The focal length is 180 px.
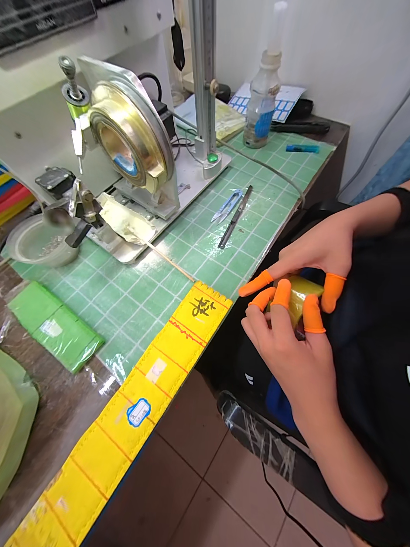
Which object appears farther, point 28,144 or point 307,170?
point 307,170

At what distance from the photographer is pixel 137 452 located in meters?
0.207

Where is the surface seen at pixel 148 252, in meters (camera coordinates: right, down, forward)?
(-0.109, -0.040, 0.344)

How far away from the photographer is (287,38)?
0.405 metres

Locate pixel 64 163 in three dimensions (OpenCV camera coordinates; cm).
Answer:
(-23.8, -18.8, 30.1)

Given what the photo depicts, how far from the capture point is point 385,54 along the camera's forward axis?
15.27 inches

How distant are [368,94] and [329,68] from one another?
11.5cm

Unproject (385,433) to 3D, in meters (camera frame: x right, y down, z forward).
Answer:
(0.196, 0.173, 0.192)

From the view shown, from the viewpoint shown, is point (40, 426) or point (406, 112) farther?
point (406, 112)

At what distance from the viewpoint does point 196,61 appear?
0.280m

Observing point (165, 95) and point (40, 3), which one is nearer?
point (40, 3)

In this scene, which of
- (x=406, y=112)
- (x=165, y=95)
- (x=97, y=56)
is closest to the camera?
(x=97, y=56)

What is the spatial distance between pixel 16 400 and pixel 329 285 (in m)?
0.441

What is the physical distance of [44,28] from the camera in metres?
0.193

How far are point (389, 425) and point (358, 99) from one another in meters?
0.684

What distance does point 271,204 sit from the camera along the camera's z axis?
1.259 ft

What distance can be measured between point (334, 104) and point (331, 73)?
0.210ft

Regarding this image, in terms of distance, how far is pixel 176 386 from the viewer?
232 mm

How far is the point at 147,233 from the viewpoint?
33.6 cm

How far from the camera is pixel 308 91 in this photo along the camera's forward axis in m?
0.473

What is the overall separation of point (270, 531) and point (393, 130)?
4.374 feet

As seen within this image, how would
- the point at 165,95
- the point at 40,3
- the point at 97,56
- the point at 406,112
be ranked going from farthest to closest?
the point at 406,112, the point at 165,95, the point at 97,56, the point at 40,3

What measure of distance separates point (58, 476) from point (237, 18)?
1.151 m
